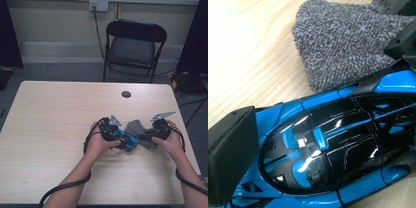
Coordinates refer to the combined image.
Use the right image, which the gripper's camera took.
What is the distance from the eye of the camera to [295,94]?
144 mm

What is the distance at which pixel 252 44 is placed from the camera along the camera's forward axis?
16.9cm

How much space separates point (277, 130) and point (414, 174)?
7.5 centimetres

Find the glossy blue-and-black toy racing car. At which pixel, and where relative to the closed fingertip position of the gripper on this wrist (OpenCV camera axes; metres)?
[338,146], offset (-0.001, 0.013, -0.025)

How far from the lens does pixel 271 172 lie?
0.300 ft

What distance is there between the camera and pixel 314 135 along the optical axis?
0.09 m

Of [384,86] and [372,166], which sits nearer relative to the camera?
[372,166]

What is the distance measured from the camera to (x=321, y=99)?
0.373 ft

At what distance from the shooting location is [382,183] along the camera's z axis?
0.297ft

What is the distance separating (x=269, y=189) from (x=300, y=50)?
86 millimetres

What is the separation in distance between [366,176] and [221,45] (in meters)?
0.16

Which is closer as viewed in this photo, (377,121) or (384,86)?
(377,121)

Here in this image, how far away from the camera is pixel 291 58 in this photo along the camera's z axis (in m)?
0.16

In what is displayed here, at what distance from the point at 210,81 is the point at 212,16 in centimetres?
8.2

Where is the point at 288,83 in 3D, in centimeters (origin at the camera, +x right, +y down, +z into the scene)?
(-1.9, -1.6, 14.9)

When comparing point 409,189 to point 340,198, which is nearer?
point 340,198

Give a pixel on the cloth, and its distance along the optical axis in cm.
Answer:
[342,39], 11.9 cm

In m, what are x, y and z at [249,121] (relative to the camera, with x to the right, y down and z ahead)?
(-0.027, 0.008, 0.081)

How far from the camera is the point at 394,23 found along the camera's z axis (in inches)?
4.95
